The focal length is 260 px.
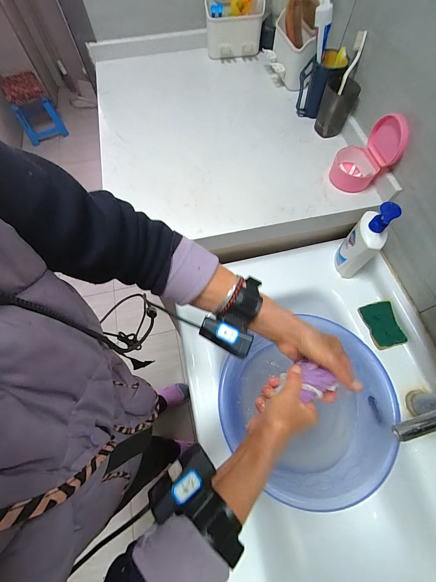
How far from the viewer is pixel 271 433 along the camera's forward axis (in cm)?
30.6

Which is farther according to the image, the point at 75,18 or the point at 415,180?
the point at 75,18

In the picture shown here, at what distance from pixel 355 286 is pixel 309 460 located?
15.39 inches

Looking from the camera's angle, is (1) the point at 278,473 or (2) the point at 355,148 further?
(2) the point at 355,148

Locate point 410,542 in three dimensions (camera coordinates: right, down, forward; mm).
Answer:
(342, 445, 461)

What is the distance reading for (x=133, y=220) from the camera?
0.283m

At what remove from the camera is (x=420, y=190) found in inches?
19.31

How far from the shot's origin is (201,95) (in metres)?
0.708

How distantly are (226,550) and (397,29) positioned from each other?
0.844 m

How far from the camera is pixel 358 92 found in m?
0.559

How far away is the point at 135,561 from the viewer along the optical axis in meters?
0.229

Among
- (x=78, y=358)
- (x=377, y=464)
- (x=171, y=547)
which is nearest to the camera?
(x=78, y=358)

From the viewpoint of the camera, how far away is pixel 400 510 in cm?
49.3

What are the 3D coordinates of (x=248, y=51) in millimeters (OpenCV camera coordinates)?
(90, -694, 752)

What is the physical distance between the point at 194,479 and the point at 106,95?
90.3cm

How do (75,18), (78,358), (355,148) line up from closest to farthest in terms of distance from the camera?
(78,358)
(355,148)
(75,18)

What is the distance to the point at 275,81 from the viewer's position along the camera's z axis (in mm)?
718

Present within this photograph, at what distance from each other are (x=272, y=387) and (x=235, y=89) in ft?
2.596

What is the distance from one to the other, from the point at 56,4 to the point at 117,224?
2309 mm

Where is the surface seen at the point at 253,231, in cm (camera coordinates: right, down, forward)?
(7.2, -12.1, 52.8)

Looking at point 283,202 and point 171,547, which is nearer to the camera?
point 171,547

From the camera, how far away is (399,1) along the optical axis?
0.459 metres

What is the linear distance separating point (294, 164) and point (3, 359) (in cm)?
64.8
